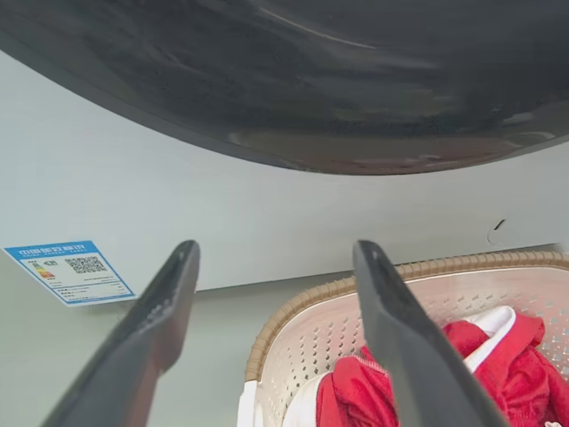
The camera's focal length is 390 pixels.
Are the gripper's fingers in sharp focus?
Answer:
No, they look blurry.
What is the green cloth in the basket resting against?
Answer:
The cloth is red and white, not green.
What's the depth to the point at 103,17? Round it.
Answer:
approx. 6 inches
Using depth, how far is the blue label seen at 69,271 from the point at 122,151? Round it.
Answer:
approx. 6 inches
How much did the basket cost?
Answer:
The photo can't show that.
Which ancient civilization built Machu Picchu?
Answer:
The Inca built Machu Picchu in the 15th century.
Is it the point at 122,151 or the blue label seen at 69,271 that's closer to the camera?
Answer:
the point at 122,151
